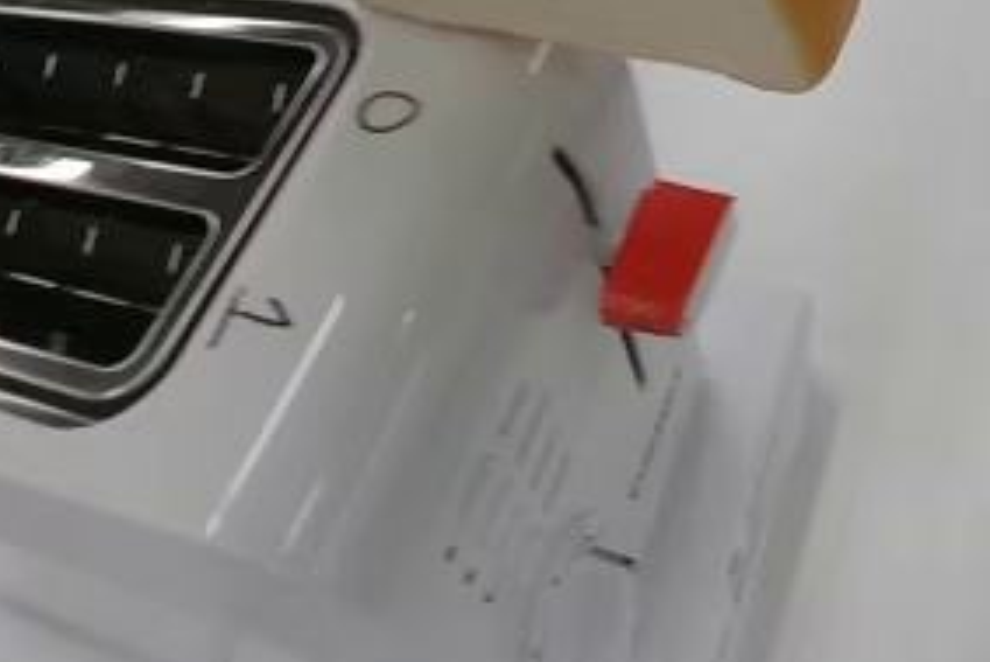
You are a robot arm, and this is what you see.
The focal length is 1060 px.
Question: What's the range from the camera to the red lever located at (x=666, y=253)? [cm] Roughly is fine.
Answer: 23 cm

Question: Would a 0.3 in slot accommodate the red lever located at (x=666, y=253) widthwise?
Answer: nope

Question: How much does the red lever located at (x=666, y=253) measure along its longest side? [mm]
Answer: 35 mm

